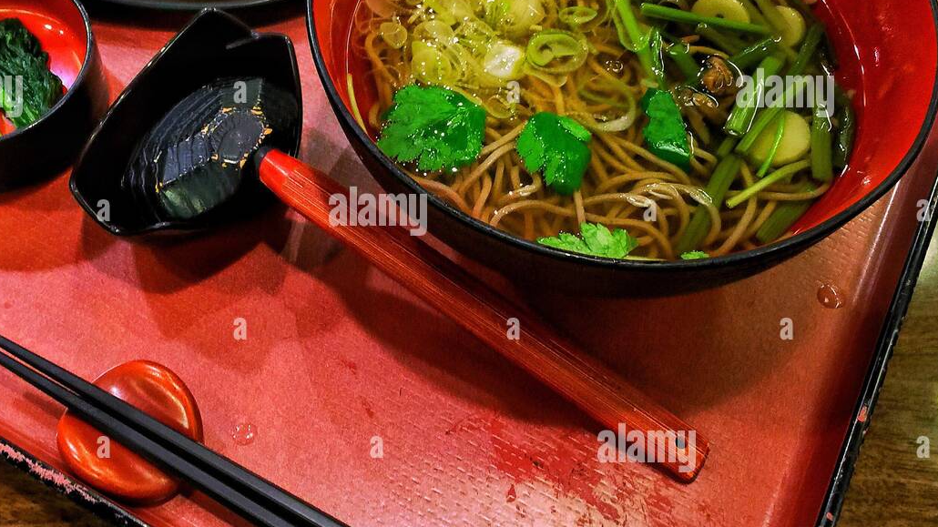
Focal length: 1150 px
Prompt: How far would I have to move to get from the red chopstick rest at pixel (117, 458) to the black chopstick at pixel (296, 524) in a straight line? Answer in a sentence.
Response: The distance is about 5.3 centimetres.

Prompt: How far is the red chopstick rest at pixel (117, 458) from where the picture was taken? Answer in a sentence.
Response: The camera is 31.3 centimetres from the red chopstick rest at pixel (117, 458).

Prompt: the black chopstick at pixel (296, 524) or the surface at (572, 7) nearer to camera
Answer in a sentence.
Response: The black chopstick at pixel (296, 524) is closest.

Prompt: Please compute the straight-line distance between the surface at (572, 7) and the surface at (788, 483). Tell me briefly.
Response: 15.4 centimetres or so.

Prompt: I'm wondering how far the surface at (424, 423) is from the surface at (246, 284). Tell me briefly.
Response: roughly 6.9 centimetres

Prompt: From this vantage point, how far off is the surface at (424, 423)? Answer in a sentence.
Response: I'd say 32.4 centimetres.

Prompt: What is the distance between the camera and the surface at (246, 284)? Tell me briefly.
Response: Roughly 34.6 centimetres.

